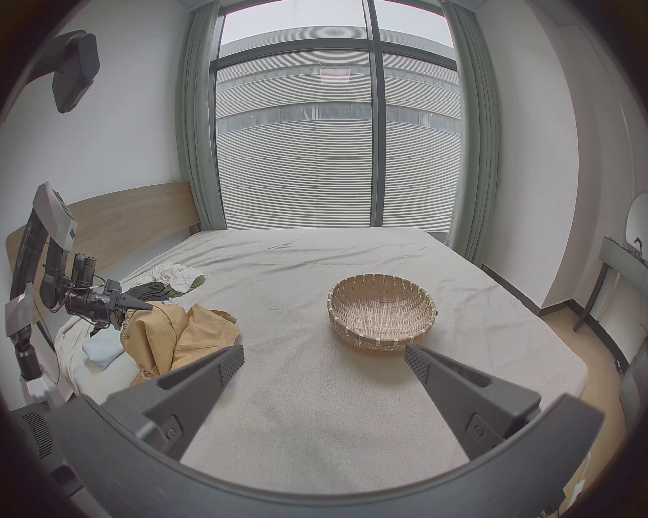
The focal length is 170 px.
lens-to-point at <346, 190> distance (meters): 1.40
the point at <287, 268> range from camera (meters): 0.74
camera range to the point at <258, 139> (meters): 1.23
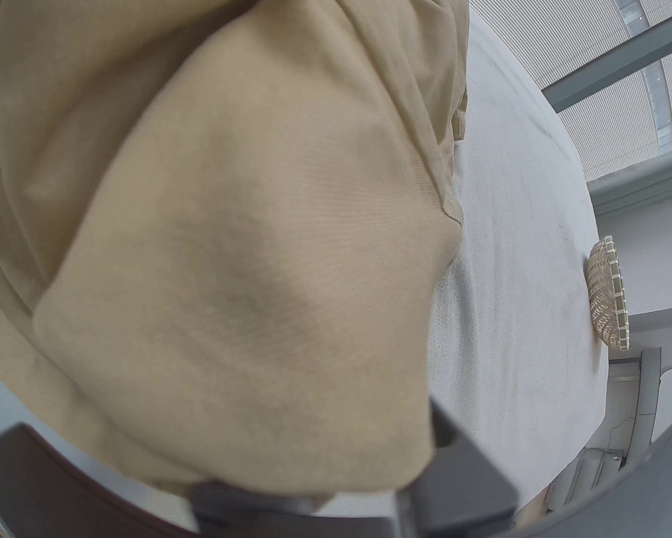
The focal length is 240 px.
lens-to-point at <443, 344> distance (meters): 0.14
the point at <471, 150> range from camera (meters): 0.20
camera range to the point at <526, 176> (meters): 0.27
